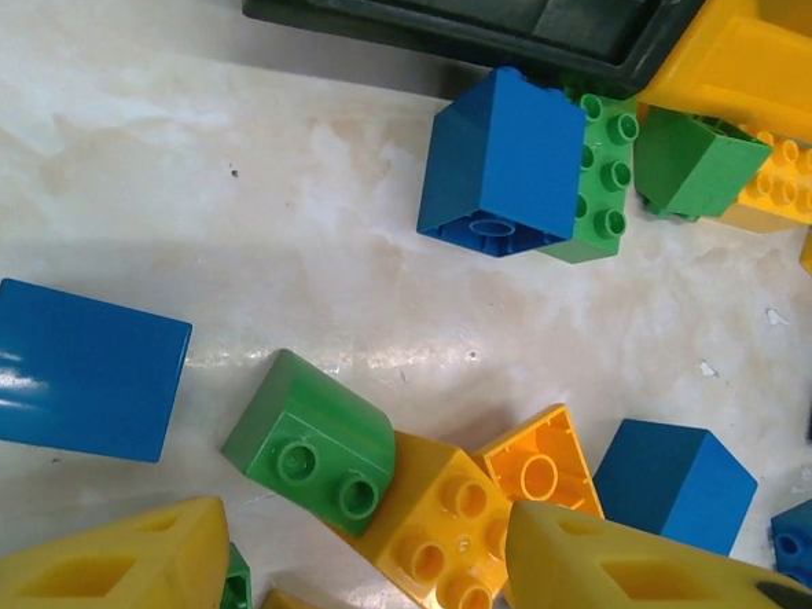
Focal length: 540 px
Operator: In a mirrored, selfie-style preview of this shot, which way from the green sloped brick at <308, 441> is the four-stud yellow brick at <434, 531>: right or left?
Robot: left
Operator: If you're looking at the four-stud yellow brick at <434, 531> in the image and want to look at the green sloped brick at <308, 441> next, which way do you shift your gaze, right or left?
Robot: left
